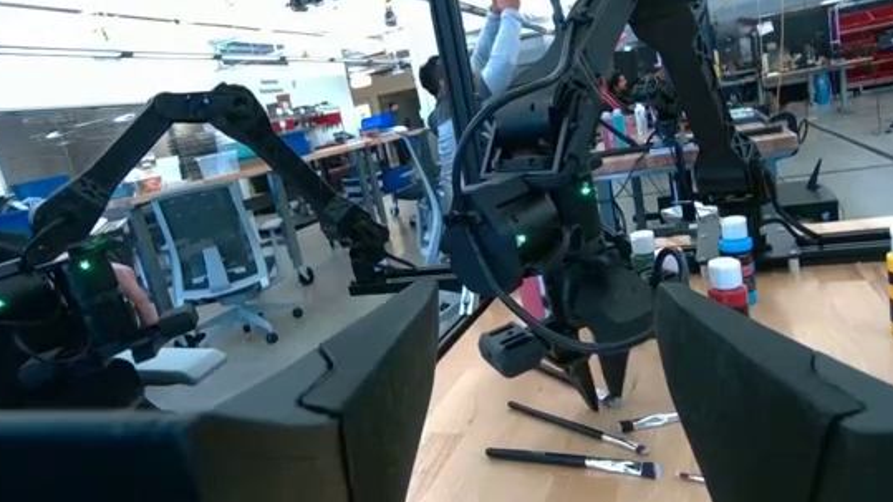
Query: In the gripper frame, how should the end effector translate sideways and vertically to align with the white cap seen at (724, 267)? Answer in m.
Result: 0.183 metres right, then 0.154 metres down.
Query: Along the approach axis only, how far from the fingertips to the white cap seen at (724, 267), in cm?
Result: About 32.8 centimetres.
